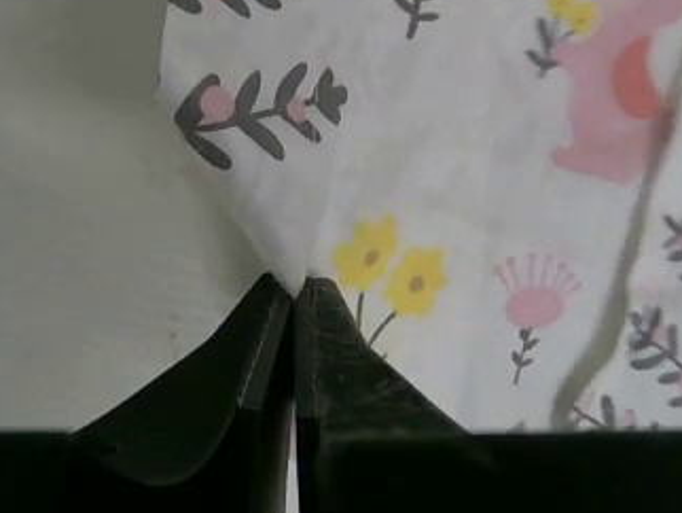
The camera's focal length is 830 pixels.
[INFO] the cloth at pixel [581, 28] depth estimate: 18.0 cm
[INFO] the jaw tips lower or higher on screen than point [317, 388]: higher
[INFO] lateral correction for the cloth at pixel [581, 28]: right
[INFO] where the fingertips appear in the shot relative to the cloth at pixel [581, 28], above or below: below
